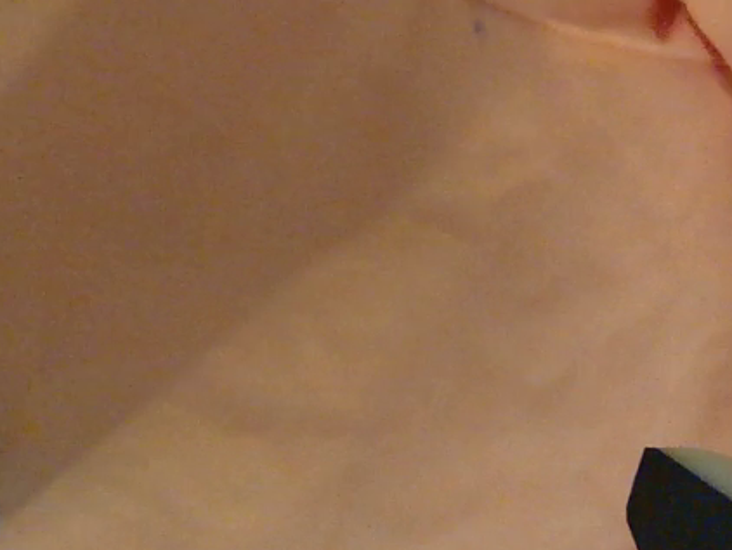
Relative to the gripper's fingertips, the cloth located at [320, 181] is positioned 3 millimeters to the right, 24 millimeters up and 33 millimeters forward.
